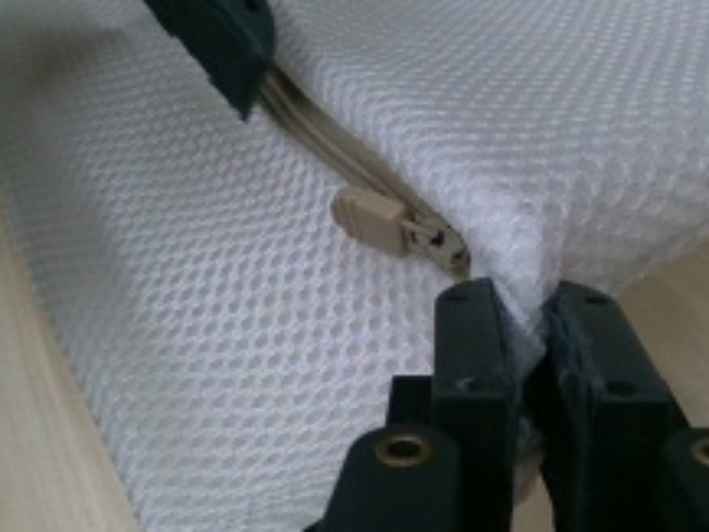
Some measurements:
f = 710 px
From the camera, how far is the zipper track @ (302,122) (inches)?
6.1 in

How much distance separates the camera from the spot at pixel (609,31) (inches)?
6.0 in

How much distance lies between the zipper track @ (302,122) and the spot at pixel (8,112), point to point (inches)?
4.5 in

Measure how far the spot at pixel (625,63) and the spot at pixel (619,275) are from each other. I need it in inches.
2.1 in

